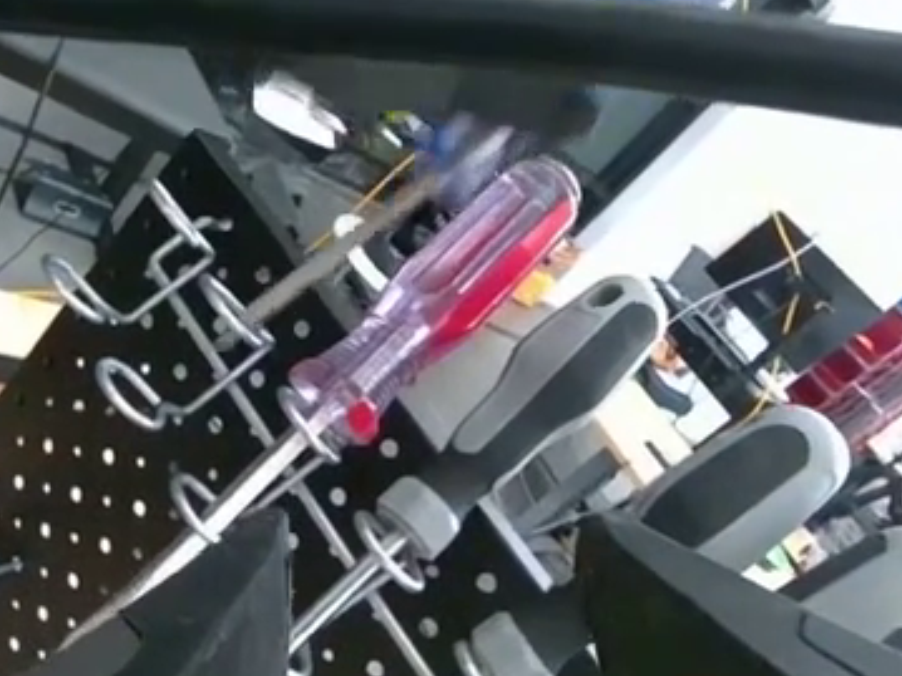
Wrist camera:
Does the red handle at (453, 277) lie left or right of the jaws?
right
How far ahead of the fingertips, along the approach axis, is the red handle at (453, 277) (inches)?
About 5.4 in, forward only.
